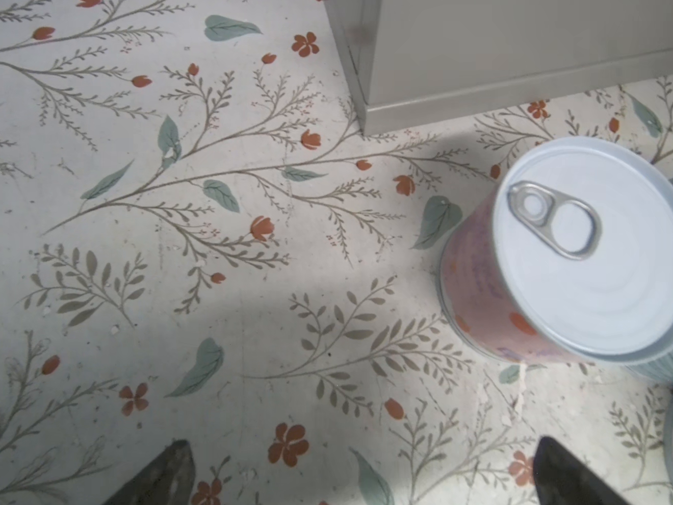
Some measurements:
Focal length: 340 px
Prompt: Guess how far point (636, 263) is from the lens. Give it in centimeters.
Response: Around 10.9 centimeters

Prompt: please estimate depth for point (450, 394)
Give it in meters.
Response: Around 0.153 meters

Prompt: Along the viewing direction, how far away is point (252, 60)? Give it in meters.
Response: Around 0.204 meters

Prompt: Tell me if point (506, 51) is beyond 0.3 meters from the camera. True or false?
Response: False

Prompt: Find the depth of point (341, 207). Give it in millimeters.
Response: Around 179 millimeters

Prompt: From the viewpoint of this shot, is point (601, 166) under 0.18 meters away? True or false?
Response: True

